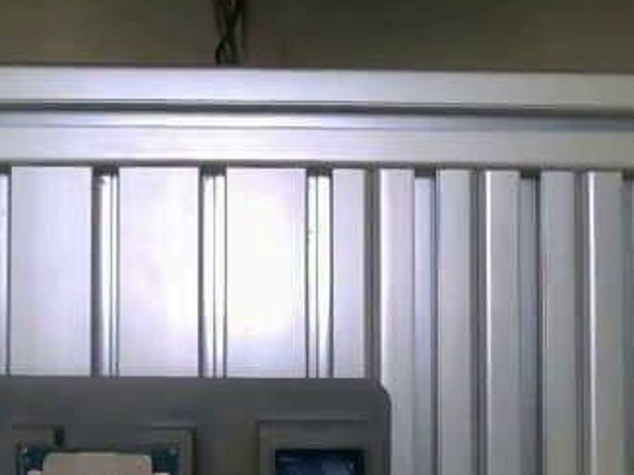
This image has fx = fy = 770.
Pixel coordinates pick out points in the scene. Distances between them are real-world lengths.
Input: Work out how far the spot at <532, 121> is from the spot at <33, 456>. No need to be exact.
Output: approx. 222 mm
Input: How far apart are the spot at <479, 359> and the spot at <536, 167> in real space, point to point? No need to be exact.
Output: approx. 76 mm
Input: Estimate the camera's range to the spot at <532, 121>. No need to be exact.
Output: approx. 303 mm
Input: Range to the spot at <536, 167>? No need to be exact.
Output: approx. 298 mm
Input: Work out how far the spot at <396, 320> is from the camera's viewpoint. No need to be exact.
Output: approx. 285 mm
